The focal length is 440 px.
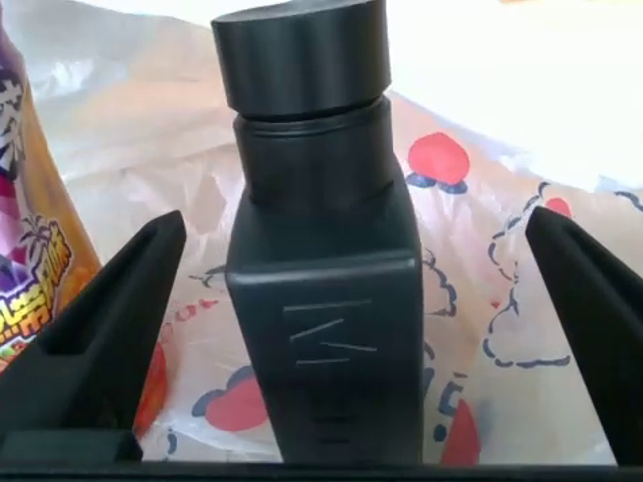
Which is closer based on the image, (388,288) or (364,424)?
(388,288)

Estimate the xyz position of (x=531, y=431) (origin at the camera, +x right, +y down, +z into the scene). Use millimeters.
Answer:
(71, 64, 146)

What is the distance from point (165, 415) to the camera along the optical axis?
17.1 centimetres

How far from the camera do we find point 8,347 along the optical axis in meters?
0.126

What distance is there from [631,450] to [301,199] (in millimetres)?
76

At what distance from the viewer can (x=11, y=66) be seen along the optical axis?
0.113 meters

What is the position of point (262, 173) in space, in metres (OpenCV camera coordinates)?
(-0.011, -0.013, 0.085)

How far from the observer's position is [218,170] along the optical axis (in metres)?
0.280

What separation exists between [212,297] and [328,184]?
0.494 feet

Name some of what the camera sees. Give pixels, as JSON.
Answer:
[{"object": "bag", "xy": [531, 161]}]

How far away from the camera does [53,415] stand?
0.202ft

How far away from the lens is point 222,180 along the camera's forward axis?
0.917 feet

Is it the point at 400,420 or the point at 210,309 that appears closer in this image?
the point at 400,420

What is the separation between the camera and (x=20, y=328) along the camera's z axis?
0.124m

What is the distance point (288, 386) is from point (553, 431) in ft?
0.341

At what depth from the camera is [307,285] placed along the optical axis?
0.078m

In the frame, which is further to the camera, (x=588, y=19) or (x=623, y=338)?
(x=588, y=19)

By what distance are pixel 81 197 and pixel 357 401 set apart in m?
0.237
